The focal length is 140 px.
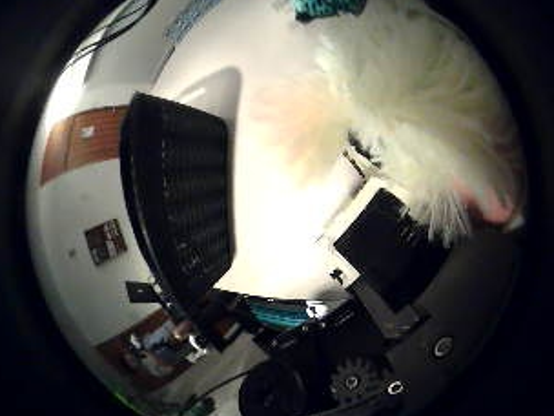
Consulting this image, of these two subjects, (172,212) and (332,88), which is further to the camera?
(172,212)

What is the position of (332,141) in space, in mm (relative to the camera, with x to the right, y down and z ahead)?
(59, -69, 128)

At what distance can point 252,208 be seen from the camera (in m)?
0.205

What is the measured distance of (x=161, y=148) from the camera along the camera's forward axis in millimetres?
104

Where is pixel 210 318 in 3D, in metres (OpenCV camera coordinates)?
(-0.397, 0.671, 0.634)

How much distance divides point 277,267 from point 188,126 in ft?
0.781

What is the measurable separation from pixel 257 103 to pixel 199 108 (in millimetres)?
143

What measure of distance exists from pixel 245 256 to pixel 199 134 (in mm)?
216

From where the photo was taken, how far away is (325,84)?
109 mm

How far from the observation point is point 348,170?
129 mm

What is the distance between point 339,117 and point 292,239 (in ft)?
0.528

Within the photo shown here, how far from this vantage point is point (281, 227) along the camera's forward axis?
190mm

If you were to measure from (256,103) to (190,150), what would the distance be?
10.5 cm

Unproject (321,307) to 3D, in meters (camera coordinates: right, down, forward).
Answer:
(0.093, 0.211, 0.244)

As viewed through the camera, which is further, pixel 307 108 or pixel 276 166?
pixel 276 166

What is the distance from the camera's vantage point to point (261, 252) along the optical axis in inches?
8.84

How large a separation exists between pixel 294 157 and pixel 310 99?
0.232ft

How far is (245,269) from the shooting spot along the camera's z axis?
0.263 m

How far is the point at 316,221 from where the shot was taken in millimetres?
164

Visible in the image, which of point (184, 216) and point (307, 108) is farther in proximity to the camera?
point (184, 216)

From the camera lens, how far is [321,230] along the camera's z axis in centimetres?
16.4
